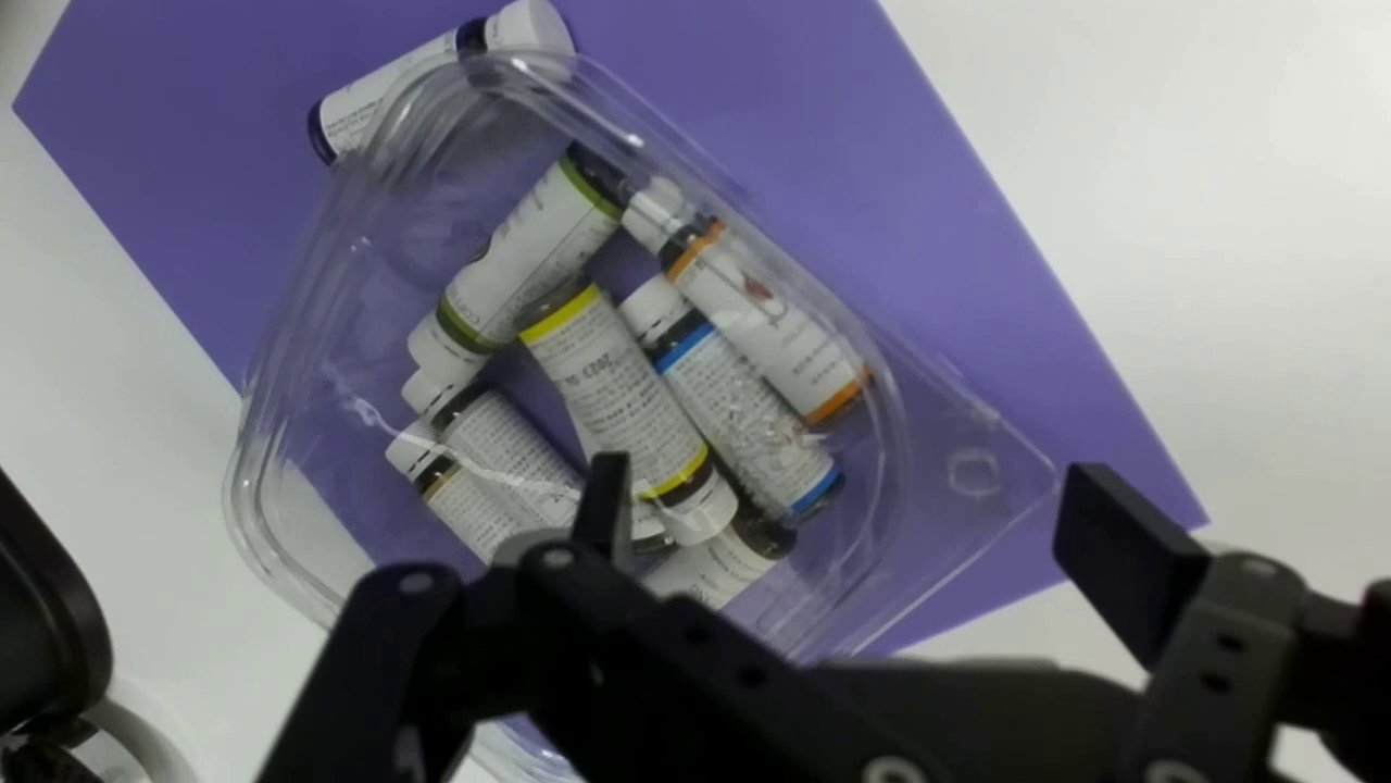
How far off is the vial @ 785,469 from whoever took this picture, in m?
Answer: around 0.218 m
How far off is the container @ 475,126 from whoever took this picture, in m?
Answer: around 0.217 m
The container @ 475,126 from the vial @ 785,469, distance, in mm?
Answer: around 126 mm
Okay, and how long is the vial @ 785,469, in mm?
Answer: around 79 mm
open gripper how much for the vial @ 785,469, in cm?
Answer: around 2.2 cm
